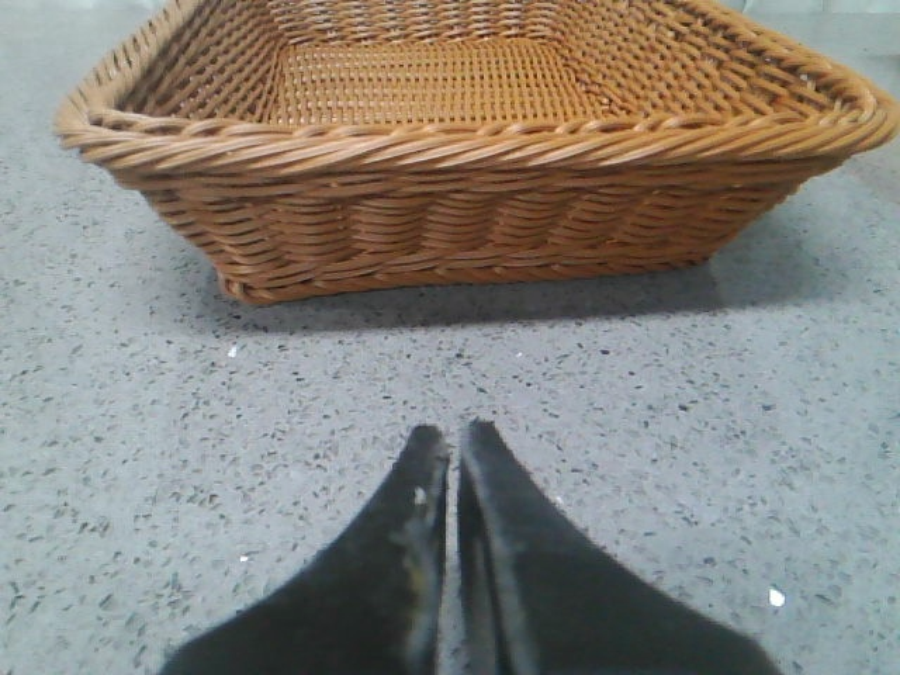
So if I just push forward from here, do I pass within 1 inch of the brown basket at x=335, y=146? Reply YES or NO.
NO
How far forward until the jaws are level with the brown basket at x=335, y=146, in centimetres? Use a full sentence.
Only counting the approach direction, the brown basket at x=335, y=146 is forward of the fingertip plane by 8.5 centimetres.
